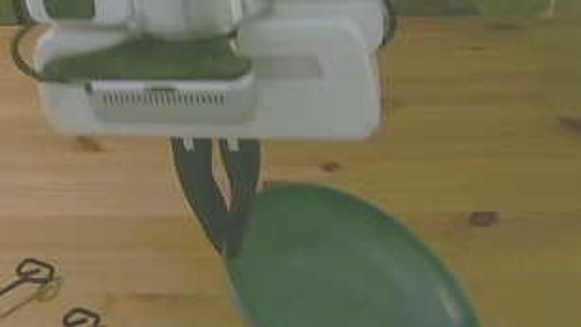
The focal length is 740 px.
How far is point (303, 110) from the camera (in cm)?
39.7
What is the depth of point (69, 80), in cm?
42.1
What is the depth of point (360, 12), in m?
0.379
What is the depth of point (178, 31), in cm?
37.8
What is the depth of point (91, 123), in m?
0.432
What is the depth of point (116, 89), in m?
0.417
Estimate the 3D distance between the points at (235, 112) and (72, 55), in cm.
9.8
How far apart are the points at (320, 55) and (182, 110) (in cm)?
8.7
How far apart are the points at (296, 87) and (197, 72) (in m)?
0.054
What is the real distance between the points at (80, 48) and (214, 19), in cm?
9.3
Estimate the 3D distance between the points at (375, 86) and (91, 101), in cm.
16.2
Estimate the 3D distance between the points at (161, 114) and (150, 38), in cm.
5.2
